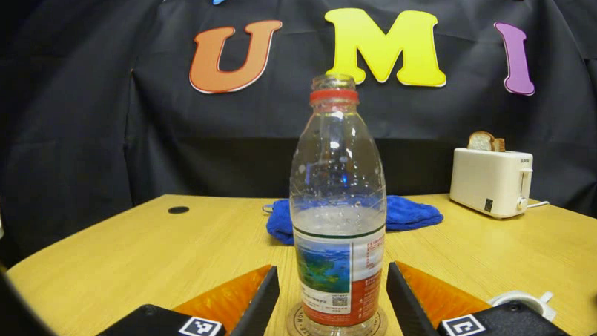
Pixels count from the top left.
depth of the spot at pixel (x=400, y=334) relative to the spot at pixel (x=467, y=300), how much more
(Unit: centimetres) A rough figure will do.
6cm.

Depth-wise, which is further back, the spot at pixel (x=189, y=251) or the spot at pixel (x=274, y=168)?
The spot at pixel (x=274, y=168).

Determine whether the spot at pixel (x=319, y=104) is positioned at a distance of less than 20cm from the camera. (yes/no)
Yes.

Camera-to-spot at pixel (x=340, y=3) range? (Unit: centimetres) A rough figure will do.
54cm.

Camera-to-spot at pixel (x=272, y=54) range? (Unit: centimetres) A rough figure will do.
59cm.

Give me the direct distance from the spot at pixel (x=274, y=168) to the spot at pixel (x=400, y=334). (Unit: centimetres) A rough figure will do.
52cm.

